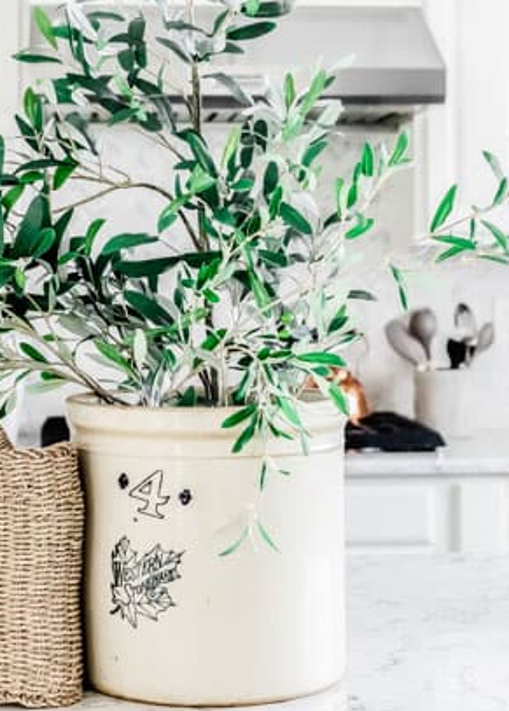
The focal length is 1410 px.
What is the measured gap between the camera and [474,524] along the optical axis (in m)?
3.10

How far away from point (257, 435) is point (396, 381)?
106 inches

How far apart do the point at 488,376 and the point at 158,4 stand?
9.23 ft

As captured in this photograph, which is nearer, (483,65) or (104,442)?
(104,442)

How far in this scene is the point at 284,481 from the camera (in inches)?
41.4

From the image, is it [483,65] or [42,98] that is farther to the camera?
[483,65]

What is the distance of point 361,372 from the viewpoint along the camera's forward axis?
3.69m

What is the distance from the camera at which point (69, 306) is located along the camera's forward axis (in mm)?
1040

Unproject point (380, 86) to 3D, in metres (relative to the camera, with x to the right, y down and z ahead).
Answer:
(0.28, -0.60, 3.14)

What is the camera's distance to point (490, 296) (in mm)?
3726

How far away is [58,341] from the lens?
3.42 ft

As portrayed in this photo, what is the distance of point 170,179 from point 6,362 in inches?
93.6

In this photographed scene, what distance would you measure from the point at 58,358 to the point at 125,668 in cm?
23

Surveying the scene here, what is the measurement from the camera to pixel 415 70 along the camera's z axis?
3.16 m

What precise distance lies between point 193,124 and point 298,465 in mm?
263

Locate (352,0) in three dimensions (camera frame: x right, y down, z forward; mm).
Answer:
(226, -815, 3222)

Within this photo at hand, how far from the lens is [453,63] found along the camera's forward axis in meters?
3.35

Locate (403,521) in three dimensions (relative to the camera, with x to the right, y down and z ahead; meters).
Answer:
(0.31, 0.35, 3.07)

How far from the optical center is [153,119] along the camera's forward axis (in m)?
1.03

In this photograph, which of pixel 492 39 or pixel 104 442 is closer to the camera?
pixel 104 442

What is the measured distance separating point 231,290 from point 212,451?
12 cm
